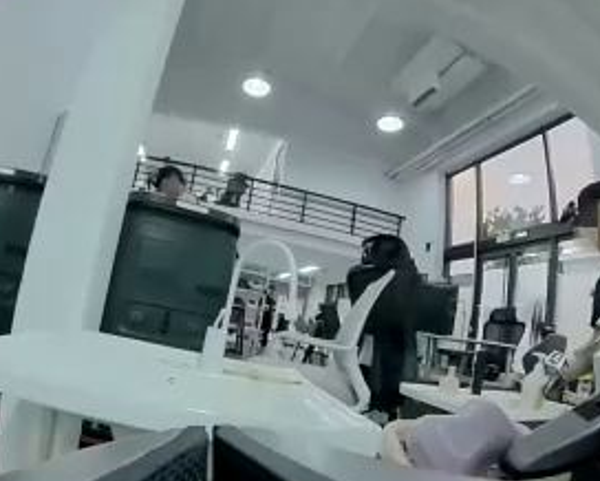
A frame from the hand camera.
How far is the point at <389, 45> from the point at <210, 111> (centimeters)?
about 347.3 cm
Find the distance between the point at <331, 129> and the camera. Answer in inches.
about 286.9 in
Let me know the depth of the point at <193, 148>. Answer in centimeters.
about 635.3 cm
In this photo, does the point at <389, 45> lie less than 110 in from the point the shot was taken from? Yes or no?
no
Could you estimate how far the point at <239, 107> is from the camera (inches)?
about 254.4 in
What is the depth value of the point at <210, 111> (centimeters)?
about 614.3 cm
